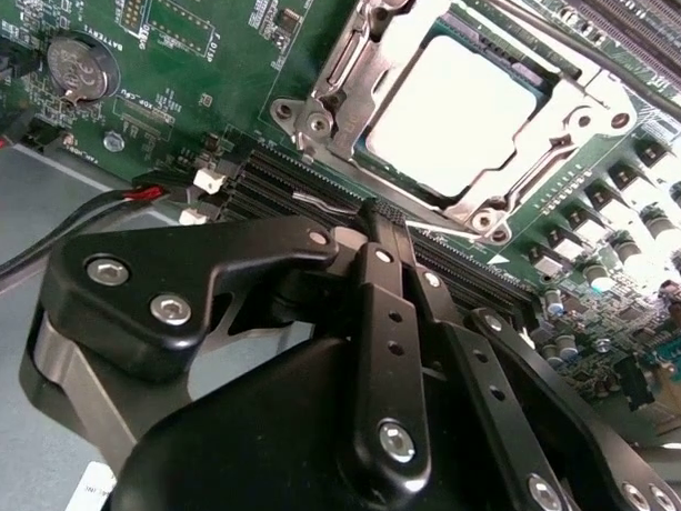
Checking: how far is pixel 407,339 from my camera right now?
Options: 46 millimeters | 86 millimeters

86 millimeters

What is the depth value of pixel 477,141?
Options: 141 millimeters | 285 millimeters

141 millimeters

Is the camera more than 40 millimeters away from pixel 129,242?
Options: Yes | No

Yes

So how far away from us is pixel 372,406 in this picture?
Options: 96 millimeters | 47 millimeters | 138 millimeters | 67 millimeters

67 millimeters

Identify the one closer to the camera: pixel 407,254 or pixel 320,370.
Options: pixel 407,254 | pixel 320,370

pixel 320,370

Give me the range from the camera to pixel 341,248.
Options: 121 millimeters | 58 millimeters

121 millimeters

